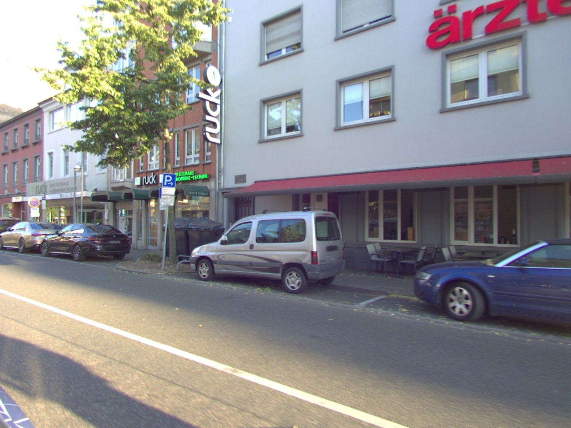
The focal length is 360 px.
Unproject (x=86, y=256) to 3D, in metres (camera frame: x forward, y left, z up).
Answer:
(12.97, 7.35, -1.53)

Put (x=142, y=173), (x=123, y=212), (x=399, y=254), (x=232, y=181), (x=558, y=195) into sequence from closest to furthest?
1. (x=558, y=195)
2. (x=399, y=254)
3. (x=232, y=181)
4. (x=142, y=173)
5. (x=123, y=212)

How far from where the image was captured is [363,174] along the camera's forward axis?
11.2 m

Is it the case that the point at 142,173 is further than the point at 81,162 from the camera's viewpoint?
No

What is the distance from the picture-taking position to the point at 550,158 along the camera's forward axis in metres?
8.67

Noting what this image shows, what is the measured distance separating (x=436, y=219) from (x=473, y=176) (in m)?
2.36

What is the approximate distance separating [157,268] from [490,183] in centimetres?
938

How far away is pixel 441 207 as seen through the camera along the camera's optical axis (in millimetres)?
10222

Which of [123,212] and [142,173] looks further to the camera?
[123,212]

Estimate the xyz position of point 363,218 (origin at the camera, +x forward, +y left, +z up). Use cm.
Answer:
(1162, -251, -15)

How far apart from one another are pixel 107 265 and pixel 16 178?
24.6 metres

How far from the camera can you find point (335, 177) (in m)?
11.7

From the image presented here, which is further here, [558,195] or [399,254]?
[399,254]

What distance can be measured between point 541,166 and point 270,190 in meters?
7.19

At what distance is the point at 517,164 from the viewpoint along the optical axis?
8745 millimetres

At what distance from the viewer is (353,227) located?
38.4 ft

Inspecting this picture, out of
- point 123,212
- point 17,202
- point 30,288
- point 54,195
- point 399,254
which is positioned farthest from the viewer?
point 17,202

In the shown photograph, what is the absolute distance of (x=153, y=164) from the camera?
59.6ft

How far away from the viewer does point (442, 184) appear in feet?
27.7

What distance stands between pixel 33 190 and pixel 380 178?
24.3 metres

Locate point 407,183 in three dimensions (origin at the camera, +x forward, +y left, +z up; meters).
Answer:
(8.91, -3.01, 0.73)

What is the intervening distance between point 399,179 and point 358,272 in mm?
3032

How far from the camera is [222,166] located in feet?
49.6
